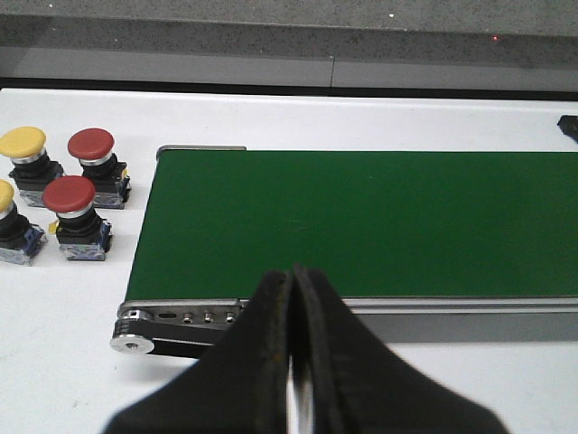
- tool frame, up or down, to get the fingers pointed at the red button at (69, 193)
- down
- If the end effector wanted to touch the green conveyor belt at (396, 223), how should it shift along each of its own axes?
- 8.8 cm to the right, 7.1 cm down, 22.7 cm forward
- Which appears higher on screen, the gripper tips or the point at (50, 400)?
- the gripper tips
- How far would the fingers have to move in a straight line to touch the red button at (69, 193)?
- 29.2 cm
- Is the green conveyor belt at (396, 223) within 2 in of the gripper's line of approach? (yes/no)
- no
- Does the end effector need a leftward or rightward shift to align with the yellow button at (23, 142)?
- left
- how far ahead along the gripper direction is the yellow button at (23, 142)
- 28.5 cm
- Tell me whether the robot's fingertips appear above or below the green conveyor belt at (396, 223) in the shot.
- below
